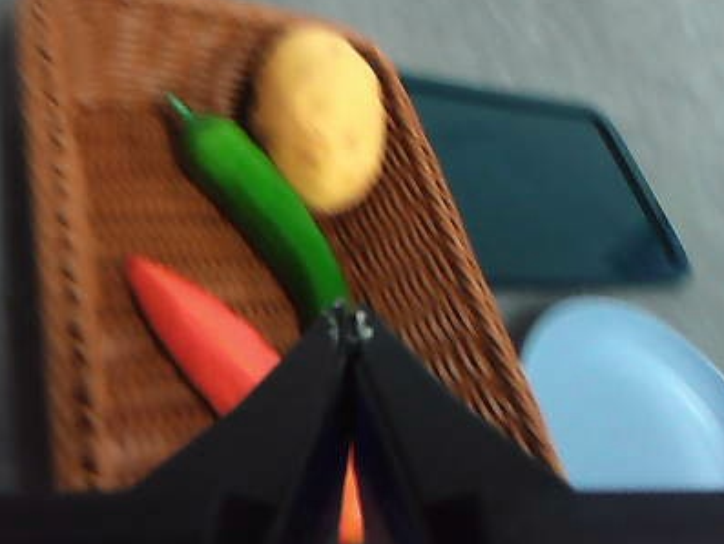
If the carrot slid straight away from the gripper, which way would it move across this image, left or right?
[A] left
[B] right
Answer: [A]
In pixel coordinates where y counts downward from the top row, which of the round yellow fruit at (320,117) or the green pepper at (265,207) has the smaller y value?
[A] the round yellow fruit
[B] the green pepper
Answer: [A]
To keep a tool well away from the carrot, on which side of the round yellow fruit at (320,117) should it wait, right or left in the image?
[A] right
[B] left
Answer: [A]
